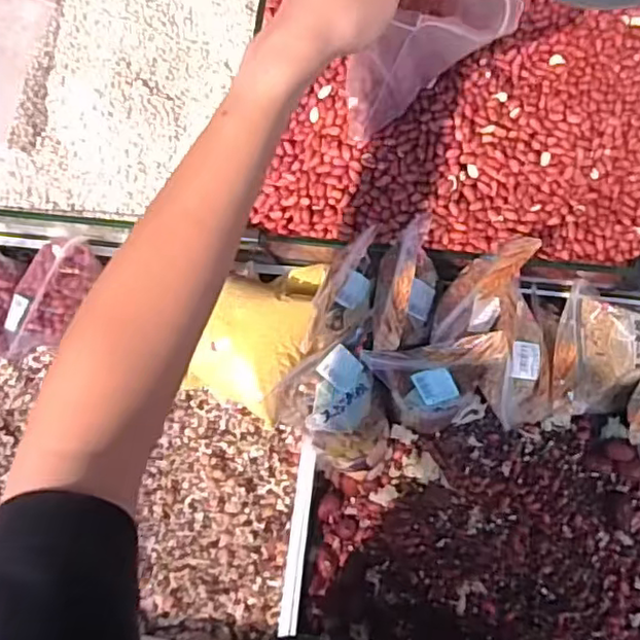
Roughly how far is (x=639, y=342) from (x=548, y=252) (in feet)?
0.42

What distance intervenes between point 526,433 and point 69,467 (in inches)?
19.48

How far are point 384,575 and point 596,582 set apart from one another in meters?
0.22

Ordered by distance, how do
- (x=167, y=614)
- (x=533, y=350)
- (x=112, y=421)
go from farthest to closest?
(x=167, y=614)
(x=533, y=350)
(x=112, y=421)

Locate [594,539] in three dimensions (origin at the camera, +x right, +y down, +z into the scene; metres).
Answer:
(0.285, 0.225, 0.655)

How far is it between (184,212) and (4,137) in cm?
42.7

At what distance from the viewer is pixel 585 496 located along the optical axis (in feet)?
2.14

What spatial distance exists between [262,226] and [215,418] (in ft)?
0.82

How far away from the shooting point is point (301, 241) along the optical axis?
0.60 meters

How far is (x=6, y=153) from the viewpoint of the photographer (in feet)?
2.11

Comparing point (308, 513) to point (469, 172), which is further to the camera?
point (308, 513)

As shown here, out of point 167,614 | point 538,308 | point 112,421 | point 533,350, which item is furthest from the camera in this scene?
point 167,614

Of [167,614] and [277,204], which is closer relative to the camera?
[277,204]

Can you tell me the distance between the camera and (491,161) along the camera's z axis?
0.57 metres

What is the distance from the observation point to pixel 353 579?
677 mm

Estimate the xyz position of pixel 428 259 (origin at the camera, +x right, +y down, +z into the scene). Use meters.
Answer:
(0.100, -0.056, 0.564)

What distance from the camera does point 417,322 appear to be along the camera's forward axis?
567mm

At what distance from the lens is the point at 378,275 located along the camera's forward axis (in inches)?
22.86

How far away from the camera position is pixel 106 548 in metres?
0.28

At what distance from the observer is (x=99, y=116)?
0.64 m

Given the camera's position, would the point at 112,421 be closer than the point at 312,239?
Yes

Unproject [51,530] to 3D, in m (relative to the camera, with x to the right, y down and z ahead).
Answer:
(-0.104, 0.081, 0.265)

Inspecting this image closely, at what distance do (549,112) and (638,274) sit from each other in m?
0.17
